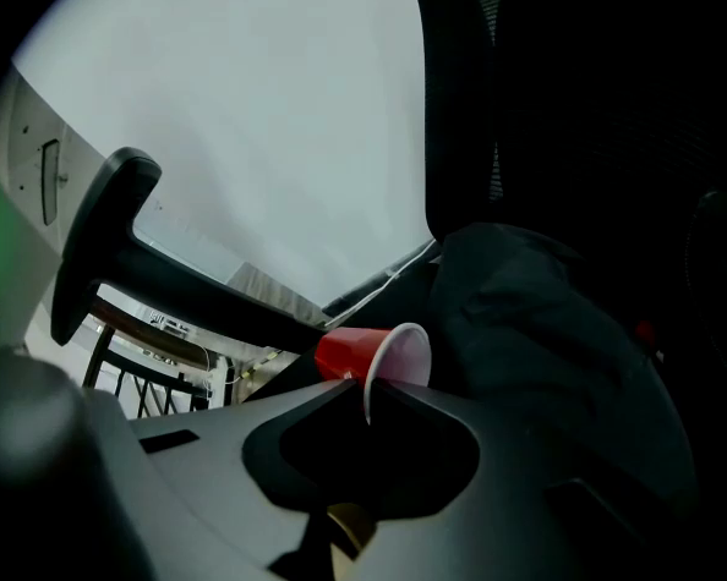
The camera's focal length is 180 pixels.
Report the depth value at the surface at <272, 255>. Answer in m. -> 0.569 m.
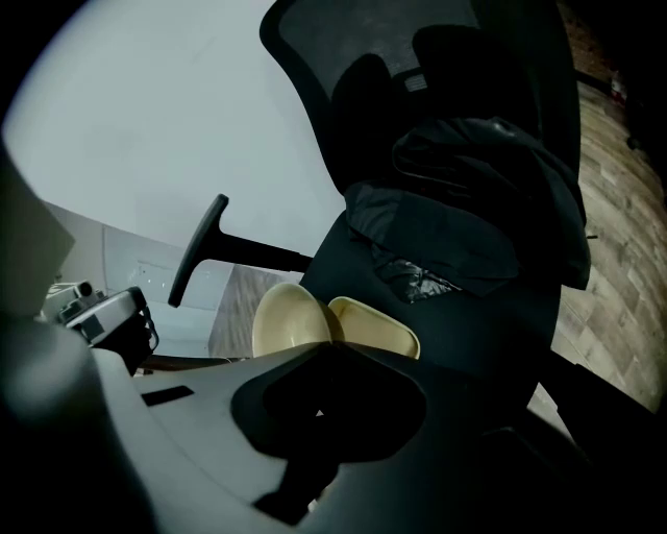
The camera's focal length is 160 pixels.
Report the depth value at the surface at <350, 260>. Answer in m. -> 0.354 m.
